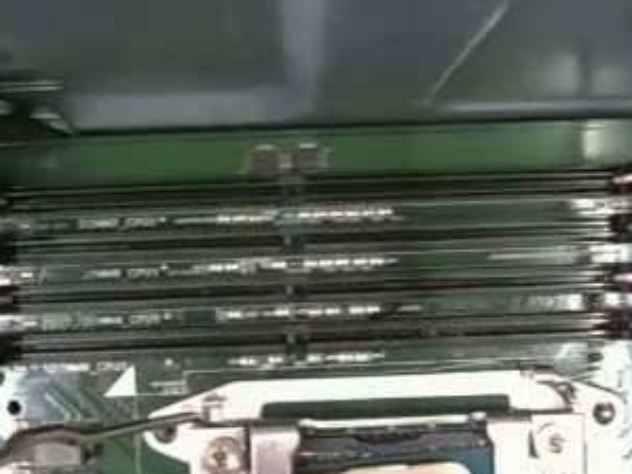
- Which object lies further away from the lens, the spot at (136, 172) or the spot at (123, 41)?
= spot at (136, 172)
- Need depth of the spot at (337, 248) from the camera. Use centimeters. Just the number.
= 17.9
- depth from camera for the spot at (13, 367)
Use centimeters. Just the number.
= 17.7
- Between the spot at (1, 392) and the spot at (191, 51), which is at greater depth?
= spot at (1, 392)
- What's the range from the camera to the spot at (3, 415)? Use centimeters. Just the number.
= 17.7
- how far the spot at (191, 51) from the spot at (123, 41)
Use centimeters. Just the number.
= 1.2
